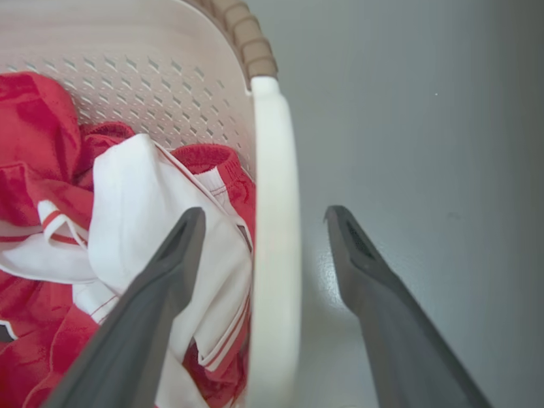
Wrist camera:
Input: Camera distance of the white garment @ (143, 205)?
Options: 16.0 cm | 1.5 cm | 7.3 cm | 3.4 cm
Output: 16.0 cm
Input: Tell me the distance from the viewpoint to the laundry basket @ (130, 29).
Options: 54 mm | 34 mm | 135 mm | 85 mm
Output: 135 mm
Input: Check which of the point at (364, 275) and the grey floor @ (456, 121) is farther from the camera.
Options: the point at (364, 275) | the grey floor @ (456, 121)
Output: the grey floor @ (456, 121)
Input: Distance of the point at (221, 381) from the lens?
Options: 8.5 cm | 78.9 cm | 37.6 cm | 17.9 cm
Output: 17.9 cm
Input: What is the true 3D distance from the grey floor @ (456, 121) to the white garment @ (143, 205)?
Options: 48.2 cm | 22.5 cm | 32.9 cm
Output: 22.5 cm
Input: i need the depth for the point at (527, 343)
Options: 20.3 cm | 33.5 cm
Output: 20.3 cm
